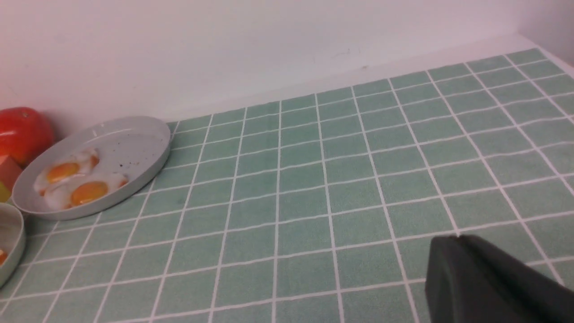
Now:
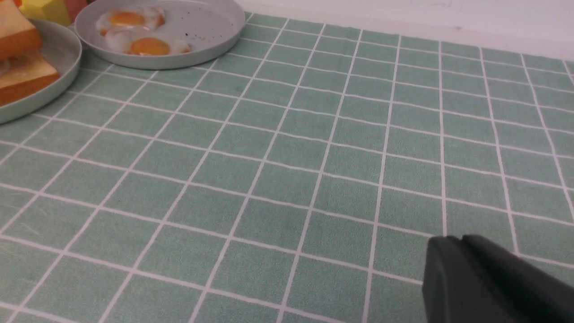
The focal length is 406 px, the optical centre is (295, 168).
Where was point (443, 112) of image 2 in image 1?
[371, 153]
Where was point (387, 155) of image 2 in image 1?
[333, 215]
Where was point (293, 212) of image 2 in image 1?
[258, 310]
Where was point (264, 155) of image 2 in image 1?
[218, 260]
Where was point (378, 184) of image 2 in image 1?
[331, 248]
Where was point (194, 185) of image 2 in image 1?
[158, 318]
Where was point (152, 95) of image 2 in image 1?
[101, 238]
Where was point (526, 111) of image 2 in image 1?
[445, 124]
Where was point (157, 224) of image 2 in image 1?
out of view
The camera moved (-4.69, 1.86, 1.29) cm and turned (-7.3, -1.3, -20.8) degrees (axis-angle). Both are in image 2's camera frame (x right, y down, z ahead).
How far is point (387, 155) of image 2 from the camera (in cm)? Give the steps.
In image 1: (333, 215)
Lens distortion: small
Corrected for the turn = (333, 215) rotated by (7.3, 1.3, 20.8) degrees = (332, 176)
Shift in x = 332 - 387 = -55 px
Pixels from centre = 332 - 295 = 37 px
Depth = (focal length * move right - pixels from centre * move ahead) / shift = (406 * (-4.69) - 37 * 1.29) / (-55) = (-1904.14 - 47.73) / (-55) = -1951.87 / (-55) = 35.5 cm
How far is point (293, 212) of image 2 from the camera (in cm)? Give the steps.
In image 1: (258, 310)
Lens distortion: small
Corrected for the turn = (258, 310) rotated by (7.3, 1.3, 20.8) degrees = (231, 235)
Shift in x = 231 - 293 = -62 px
Pixels from centre = 231 - 295 = -64 px
Depth = (focal length * move right - pixels from centre * move ahead) / shift = (406 * (-4.69) - (-64) * 1.29) / (-62) = (-1904.14 - (-82.56)) / (-62) = -1821.58 / (-62) = 29.4 cm
